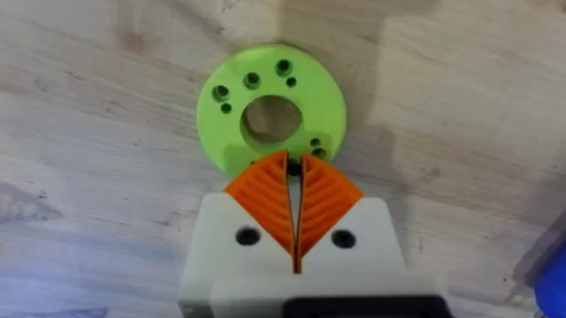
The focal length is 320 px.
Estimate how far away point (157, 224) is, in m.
0.247
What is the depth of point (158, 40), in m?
0.191
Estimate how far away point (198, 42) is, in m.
0.192
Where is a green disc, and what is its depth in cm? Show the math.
Pixel: (271, 70)
Opposite edges: (198, 119), (341, 95)
Size in pixels = √((341 - 198)² + (119 - 95)²) = 145 px
Real size ≈ 8.6 cm
Distance = focal length × real size / size in pixels = 320 × 8.6 / 145 = 19.0 cm
